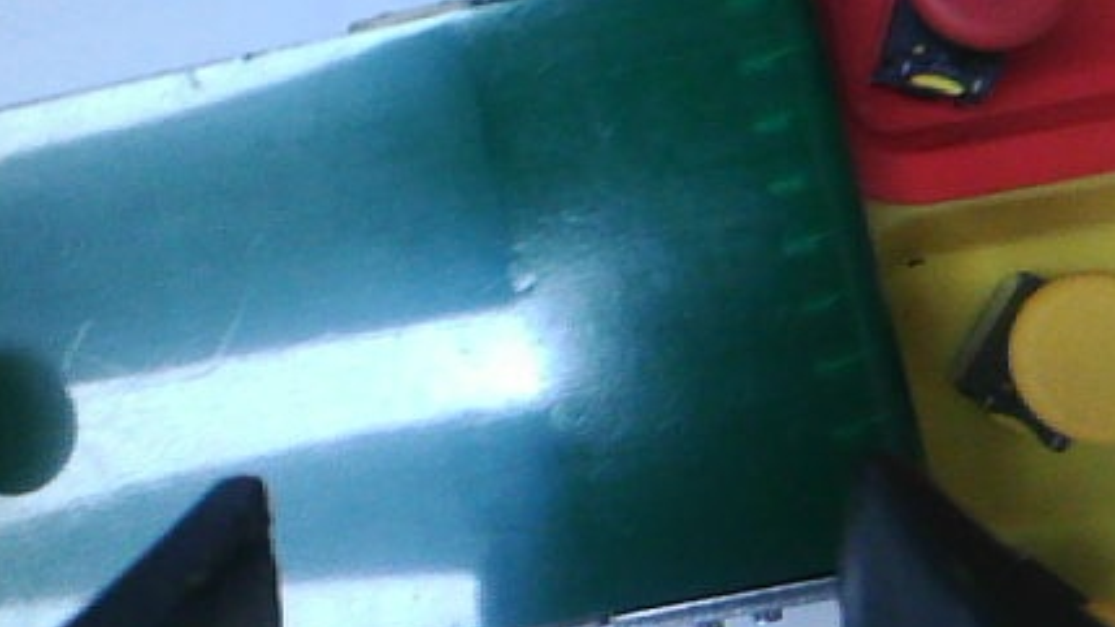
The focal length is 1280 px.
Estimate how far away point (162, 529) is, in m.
0.301
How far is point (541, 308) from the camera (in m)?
0.299
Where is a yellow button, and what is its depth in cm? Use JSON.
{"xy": [1098, 349], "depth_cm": 28.0}
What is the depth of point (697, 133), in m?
0.300
